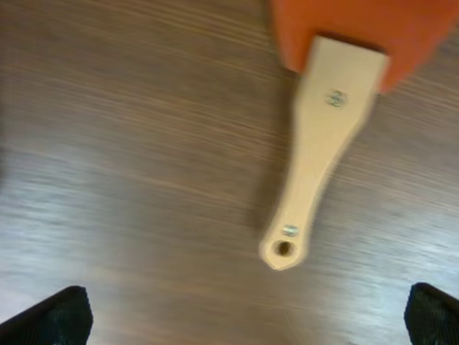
After rotating the image 180 degrees, would the handle be shown higher than the orange blade?
Yes.
A scanner reads this picture one horizontal line at a time, beginning with the bottom line. Which of the handle or the orange blade does it reach first?
The handle.
Suppose the image were accidentally flipped top-to-bottom. On which side of centre would the orange blade then be, left or right?
Right.
Gust hitting the handle on its outward-facing side: would it move left or right in the photo?
Left.
